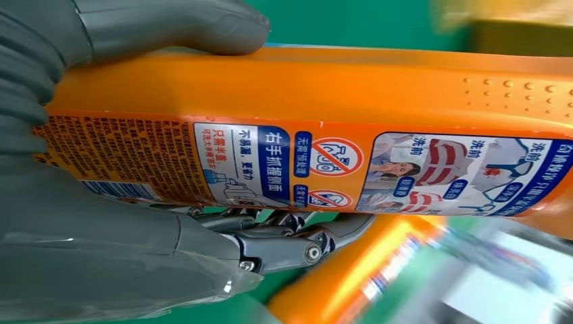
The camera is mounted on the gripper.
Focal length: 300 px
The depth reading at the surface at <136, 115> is 0.098 m.
